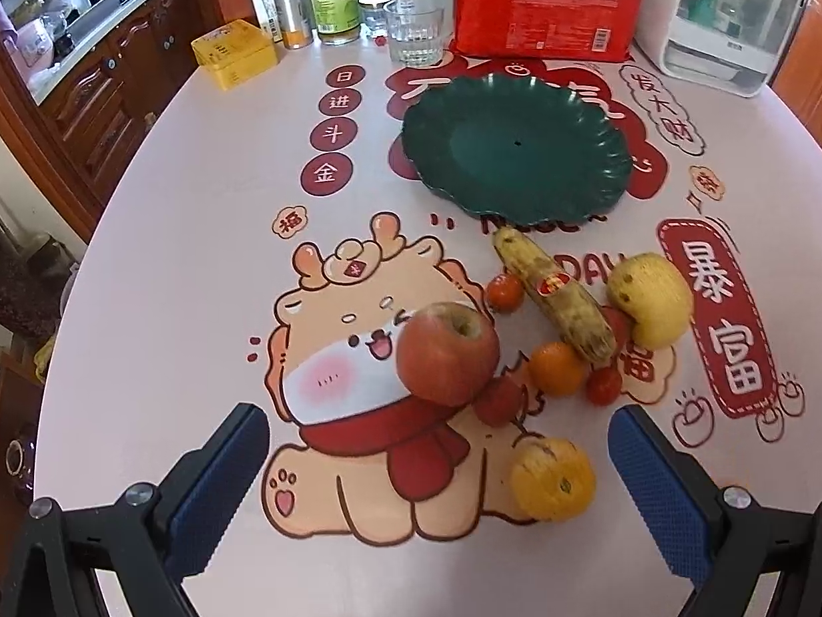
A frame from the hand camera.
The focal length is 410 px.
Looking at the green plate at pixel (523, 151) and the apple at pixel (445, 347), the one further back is the green plate.
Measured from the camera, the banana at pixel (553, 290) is 28.4 cm away.
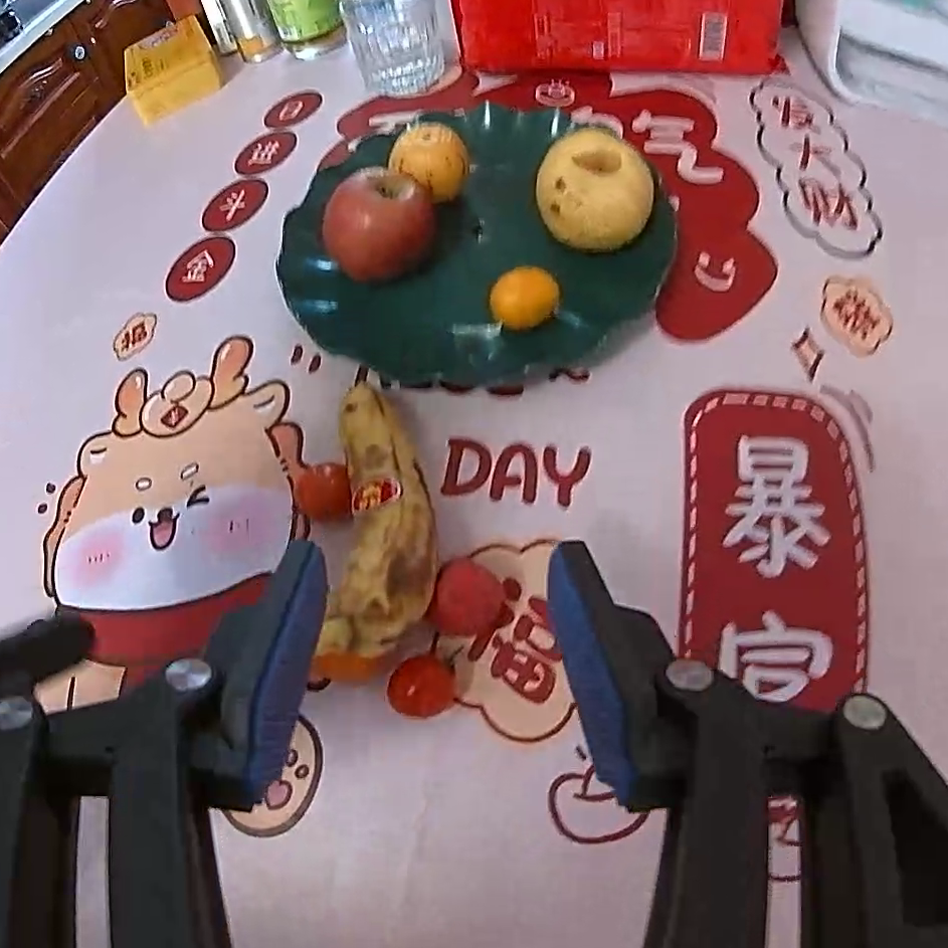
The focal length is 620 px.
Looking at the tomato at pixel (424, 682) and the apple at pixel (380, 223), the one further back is the apple.
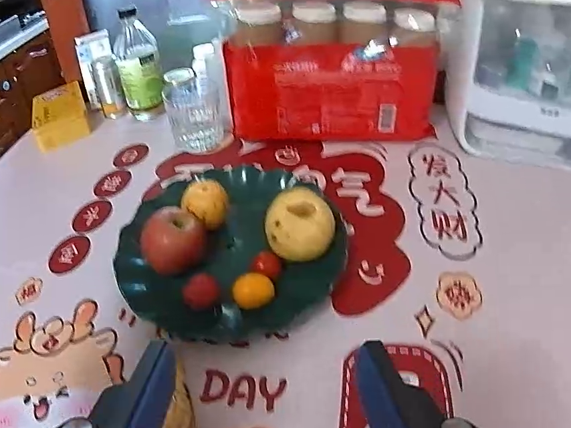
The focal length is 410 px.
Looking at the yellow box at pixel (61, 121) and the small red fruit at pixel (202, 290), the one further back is the yellow box.
